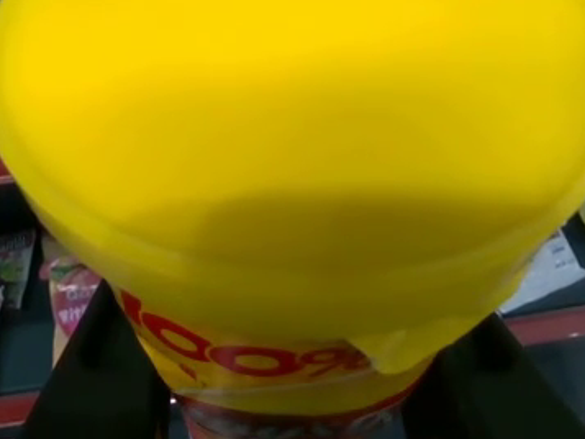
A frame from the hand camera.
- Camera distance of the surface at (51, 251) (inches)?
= 28.0
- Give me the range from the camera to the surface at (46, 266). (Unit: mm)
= 691
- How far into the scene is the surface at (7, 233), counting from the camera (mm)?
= 760
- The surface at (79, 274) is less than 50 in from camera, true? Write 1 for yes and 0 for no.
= 1
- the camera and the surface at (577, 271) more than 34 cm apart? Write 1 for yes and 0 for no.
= 1
